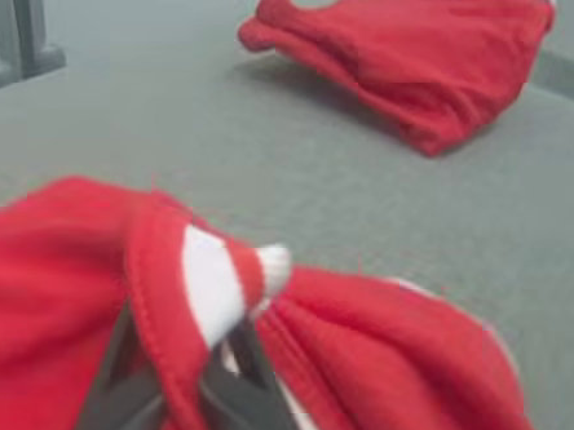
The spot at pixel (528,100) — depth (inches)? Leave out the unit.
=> 18.1
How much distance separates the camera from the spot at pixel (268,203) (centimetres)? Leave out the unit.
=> 30.6
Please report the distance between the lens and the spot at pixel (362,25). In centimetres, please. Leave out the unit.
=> 39.2
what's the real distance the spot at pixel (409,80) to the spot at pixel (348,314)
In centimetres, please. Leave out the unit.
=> 24.1
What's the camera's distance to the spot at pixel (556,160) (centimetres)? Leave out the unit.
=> 39.4
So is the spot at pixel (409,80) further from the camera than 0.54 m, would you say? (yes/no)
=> No.
